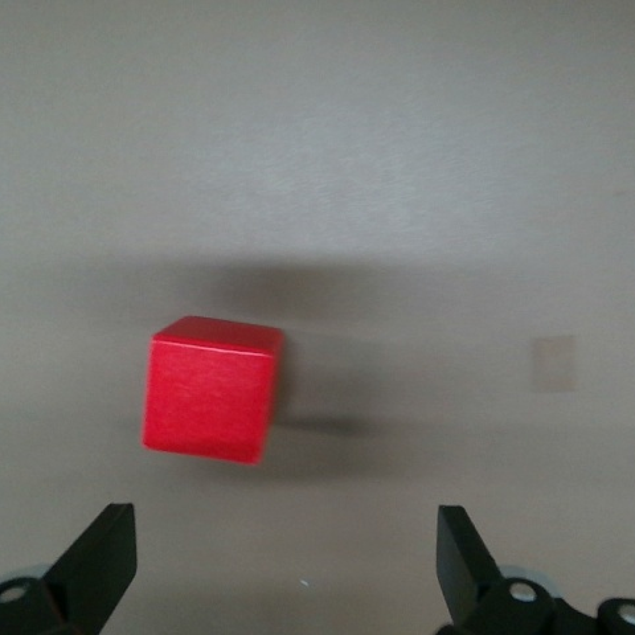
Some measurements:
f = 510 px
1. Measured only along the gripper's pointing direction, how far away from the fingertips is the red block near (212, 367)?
0.041m in the pointing direction.
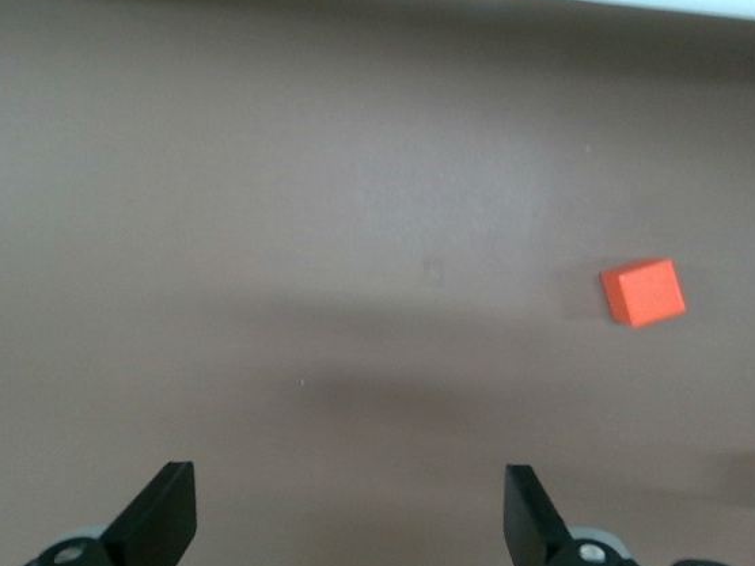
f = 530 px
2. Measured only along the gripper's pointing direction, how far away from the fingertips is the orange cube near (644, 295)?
0.307m in the pointing direction.
